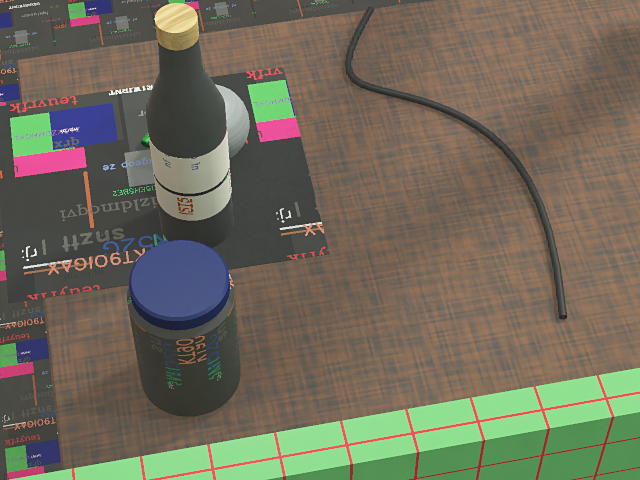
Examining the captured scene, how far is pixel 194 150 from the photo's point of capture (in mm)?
1116

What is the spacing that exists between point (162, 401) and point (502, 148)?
377mm

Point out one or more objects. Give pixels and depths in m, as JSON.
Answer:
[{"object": "bottle", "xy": [188, 136], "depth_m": 1.103}]

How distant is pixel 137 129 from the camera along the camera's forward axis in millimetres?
1293

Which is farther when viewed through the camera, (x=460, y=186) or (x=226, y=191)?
(x=460, y=186)

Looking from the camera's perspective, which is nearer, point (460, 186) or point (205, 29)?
point (460, 186)

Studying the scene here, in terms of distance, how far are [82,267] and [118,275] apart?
1.21 inches

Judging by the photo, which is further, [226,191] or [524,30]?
[524,30]

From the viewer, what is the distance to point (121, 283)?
1193 mm

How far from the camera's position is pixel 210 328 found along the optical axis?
3.392 ft

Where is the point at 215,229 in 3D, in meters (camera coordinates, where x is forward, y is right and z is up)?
(1.199, -0.084, 0.008)

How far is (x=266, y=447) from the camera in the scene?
58.8 centimetres

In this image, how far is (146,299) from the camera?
1026mm

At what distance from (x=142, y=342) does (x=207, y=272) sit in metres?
0.07

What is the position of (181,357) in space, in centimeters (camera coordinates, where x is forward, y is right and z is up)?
(104.7, -9.7, -8.2)

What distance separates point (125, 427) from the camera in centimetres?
111.2

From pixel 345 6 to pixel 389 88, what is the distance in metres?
1.43

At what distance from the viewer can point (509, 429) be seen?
1.944 feet
